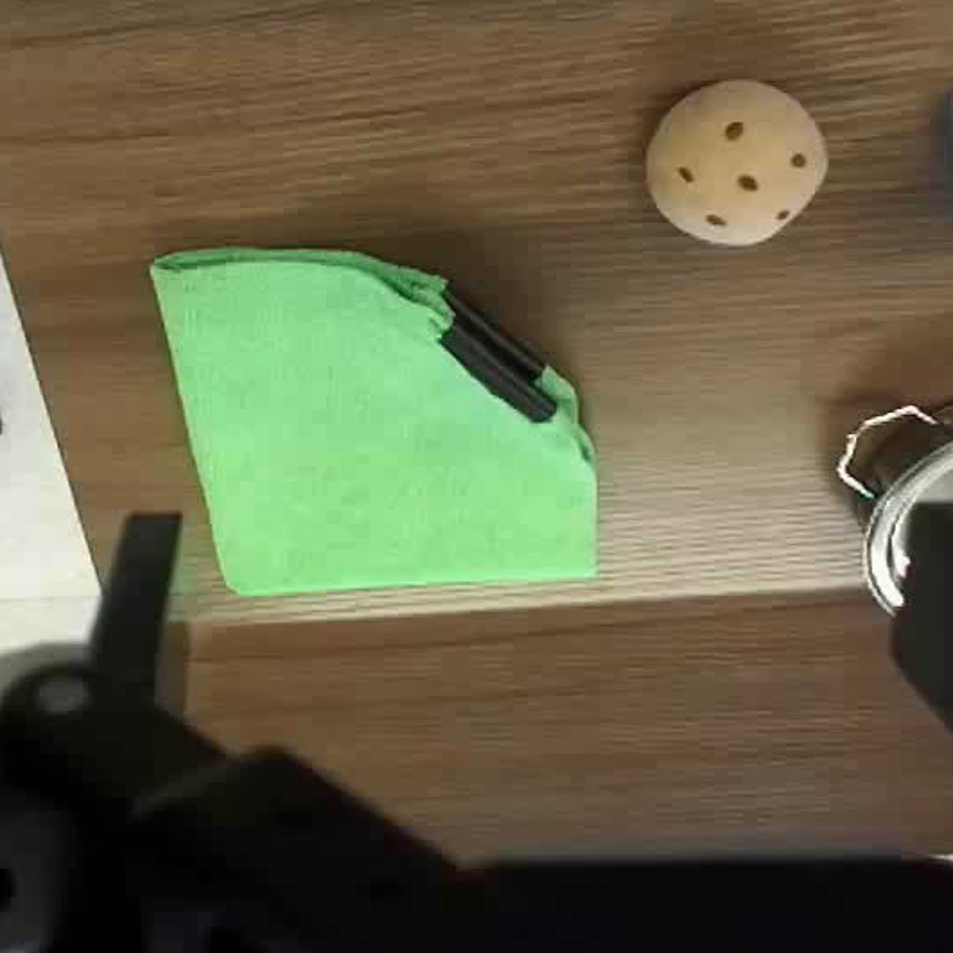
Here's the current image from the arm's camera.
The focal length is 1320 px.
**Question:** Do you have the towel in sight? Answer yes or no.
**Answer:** yes

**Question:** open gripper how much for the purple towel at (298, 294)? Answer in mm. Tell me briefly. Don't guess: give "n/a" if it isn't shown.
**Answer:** n/a

